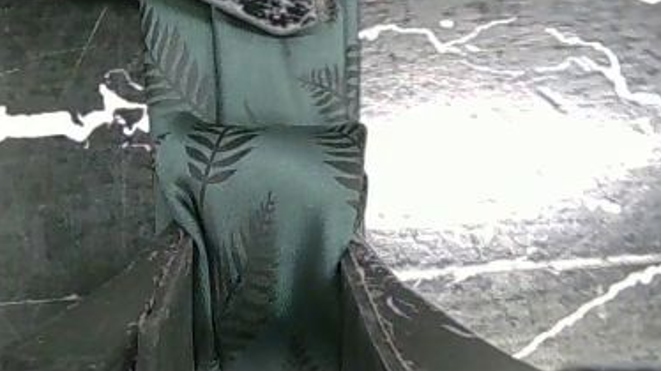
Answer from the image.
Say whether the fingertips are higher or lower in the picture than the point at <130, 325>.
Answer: higher
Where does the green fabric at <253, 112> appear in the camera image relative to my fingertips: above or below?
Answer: above
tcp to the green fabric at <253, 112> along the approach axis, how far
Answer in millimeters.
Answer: 32
